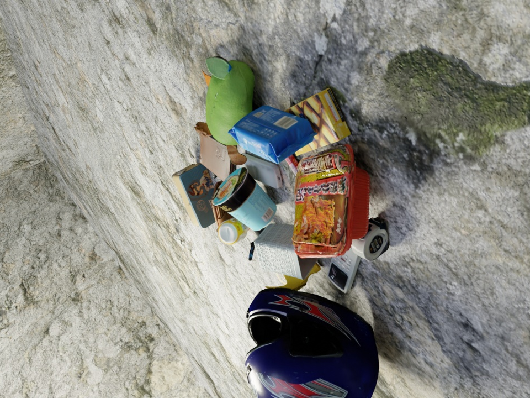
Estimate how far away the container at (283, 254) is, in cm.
109.8
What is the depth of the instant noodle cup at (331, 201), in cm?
88.0
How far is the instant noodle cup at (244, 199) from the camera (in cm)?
115.0
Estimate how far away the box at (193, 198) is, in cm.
141.3
